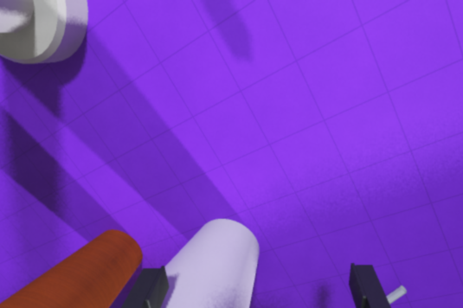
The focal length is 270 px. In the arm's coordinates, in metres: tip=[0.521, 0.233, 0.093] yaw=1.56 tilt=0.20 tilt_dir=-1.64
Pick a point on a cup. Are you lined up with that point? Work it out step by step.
Cup: at (214, 270)
Going straight down, the gripper lands at: (282, 197)
Error right in the image ≈ -0.035 m
Error up in the image ≈ -0.022 m
Image right, in the arm's axes = (cos(yaw), sin(yaw)) = (cos(1.56), sin(1.56)) = (0.011, 1.000)
Image up, in the arm's axes = (-sin(yaw), cos(yaw)) = (-1.000, 0.011)
Move = error right · image right + error up · image up = -0.035 · (0.011, 1.000) + (-0.022) · (-1.000, 0.011) = (0.022, -0.035) m
New position = tip + move = (0.521, 0.233) + (0.022, -0.035) = (0.543, 0.198) m
Length of the move = √(0.022² + (-0.035)²) = 0.041 m
Lined up (within 0.02 m)? 0.041 ≥ 0.02, so no
